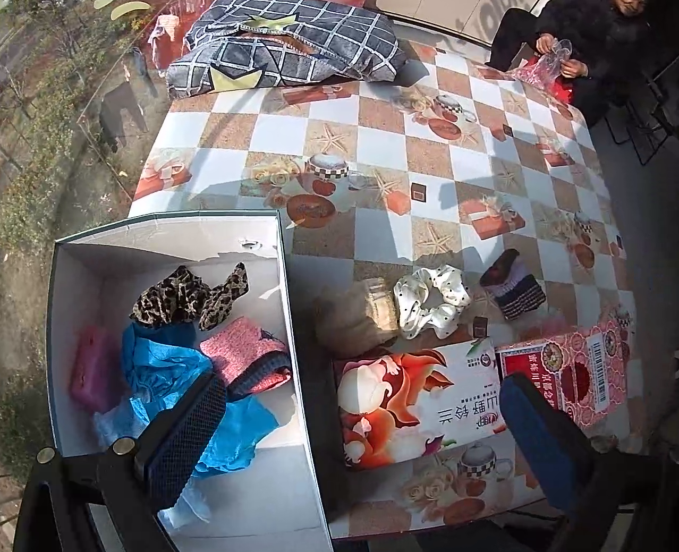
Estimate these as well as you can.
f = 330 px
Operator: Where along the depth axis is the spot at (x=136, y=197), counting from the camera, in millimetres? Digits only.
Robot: 323
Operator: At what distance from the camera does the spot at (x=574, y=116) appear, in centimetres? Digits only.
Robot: 52.5
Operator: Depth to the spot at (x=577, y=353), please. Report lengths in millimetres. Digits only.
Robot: 191
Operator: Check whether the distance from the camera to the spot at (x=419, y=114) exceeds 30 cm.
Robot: Yes.
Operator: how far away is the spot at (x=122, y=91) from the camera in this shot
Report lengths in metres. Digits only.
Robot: 1.323
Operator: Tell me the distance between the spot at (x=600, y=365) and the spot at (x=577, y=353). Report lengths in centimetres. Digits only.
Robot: 3.1
